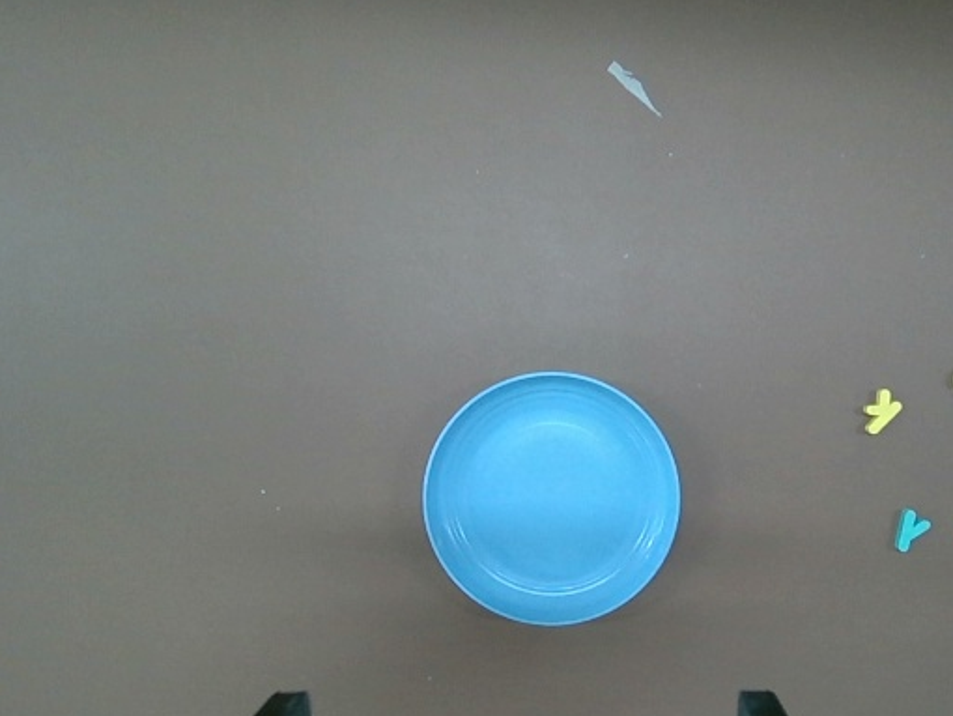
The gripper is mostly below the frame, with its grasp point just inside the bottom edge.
Prompt: How far is the fingertip position from the blue plate at [552, 473]?
Response: My estimate: 410 mm.

